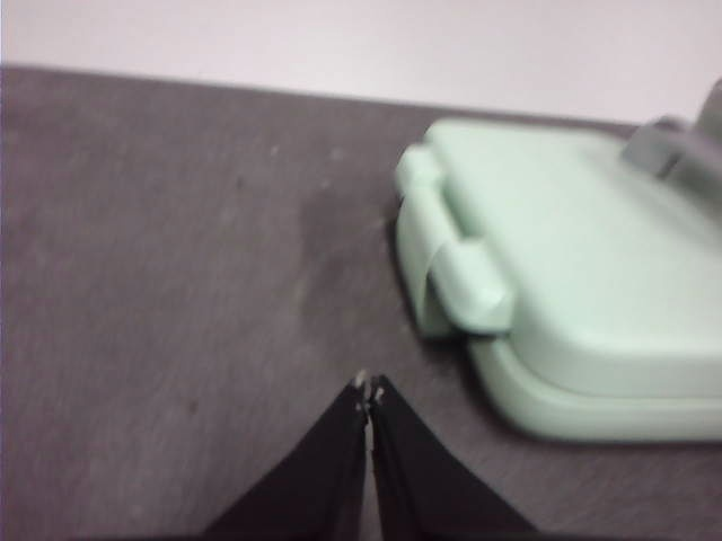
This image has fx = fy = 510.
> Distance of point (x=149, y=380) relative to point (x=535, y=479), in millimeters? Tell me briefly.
Point (x=535, y=479) and point (x=149, y=380) sit about 198 mm from each other.
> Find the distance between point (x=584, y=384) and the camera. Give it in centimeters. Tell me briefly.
Measured from the camera, point (x=584, y=384) is 21.1 cm away.
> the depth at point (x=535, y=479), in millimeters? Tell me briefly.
Point (x=535, y=479) sits 247 mm from the camera.
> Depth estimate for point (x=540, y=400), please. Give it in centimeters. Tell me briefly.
The depth of point (x=540, y=400) is 22.0 cm.
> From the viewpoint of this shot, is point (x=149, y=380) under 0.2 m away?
no
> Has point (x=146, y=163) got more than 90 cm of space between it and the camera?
no
